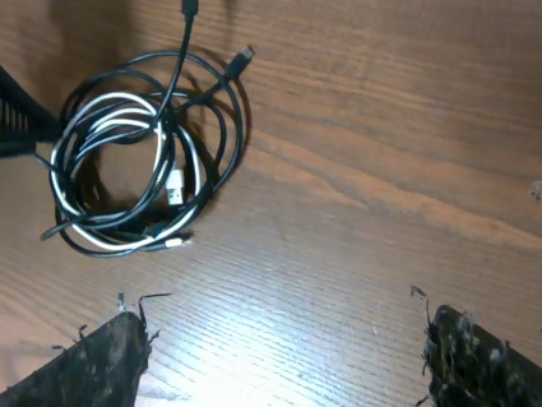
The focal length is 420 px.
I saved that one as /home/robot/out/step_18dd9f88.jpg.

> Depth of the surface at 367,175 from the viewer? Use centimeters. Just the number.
29.8
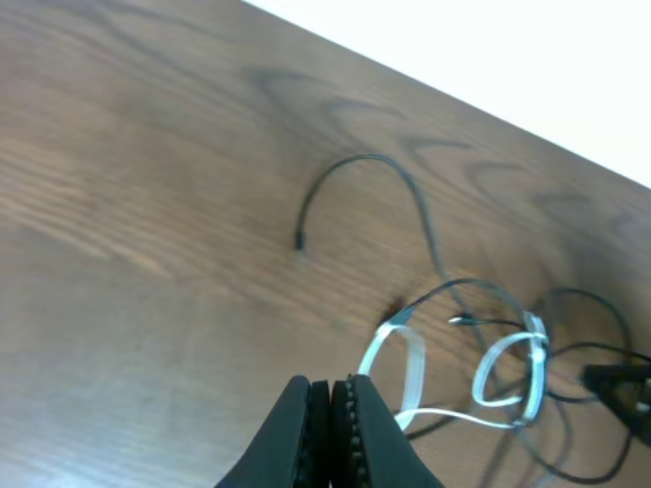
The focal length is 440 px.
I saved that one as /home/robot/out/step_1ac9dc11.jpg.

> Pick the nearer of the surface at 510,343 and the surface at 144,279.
surface at 144,279
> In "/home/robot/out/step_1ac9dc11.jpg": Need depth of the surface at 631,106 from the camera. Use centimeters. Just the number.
53.8
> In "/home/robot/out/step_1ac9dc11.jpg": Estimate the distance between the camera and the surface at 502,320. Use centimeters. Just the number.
52.0
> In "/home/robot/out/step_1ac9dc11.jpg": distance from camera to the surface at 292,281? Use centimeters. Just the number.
45.6
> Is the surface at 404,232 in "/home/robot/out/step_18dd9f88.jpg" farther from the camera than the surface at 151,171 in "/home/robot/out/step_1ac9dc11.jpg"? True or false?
false
